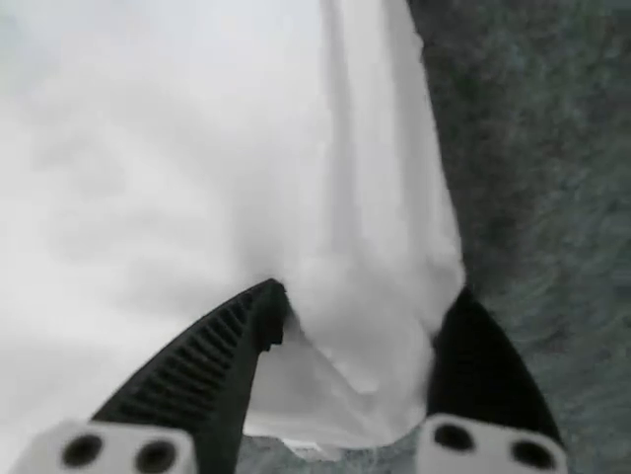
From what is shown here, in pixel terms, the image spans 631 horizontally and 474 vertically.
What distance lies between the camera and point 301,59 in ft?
0.293

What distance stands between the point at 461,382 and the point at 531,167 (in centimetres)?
4.7

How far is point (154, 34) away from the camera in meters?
0.090

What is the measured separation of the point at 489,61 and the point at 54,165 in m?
0.099

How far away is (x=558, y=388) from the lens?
0.122m

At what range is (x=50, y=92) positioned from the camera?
97mm

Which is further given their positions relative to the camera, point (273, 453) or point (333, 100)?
point (273, 453)

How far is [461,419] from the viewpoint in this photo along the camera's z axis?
0.259 feet

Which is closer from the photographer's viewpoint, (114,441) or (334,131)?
(114,441)

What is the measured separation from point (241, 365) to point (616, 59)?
0.098 meters

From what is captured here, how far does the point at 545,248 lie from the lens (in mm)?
104

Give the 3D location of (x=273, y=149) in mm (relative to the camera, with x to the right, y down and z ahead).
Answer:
(-8, -18, 99)

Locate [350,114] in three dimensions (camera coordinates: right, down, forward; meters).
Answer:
(0.008, -0.024, 0.092)

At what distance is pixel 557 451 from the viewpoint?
7.4cm

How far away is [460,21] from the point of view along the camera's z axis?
0.280ft

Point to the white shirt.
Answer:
(198, 148)

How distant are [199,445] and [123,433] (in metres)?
0.013
